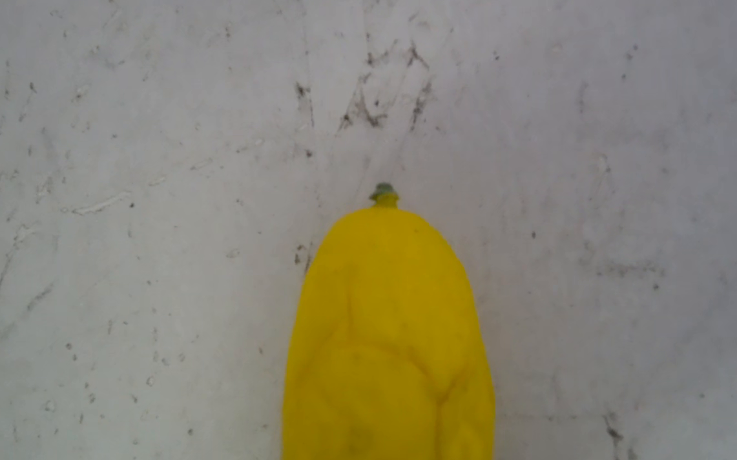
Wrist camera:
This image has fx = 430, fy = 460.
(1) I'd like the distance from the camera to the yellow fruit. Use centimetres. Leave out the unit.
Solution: 7.6
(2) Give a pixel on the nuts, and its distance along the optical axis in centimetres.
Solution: not in view
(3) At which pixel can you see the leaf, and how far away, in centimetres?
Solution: leaf not visible
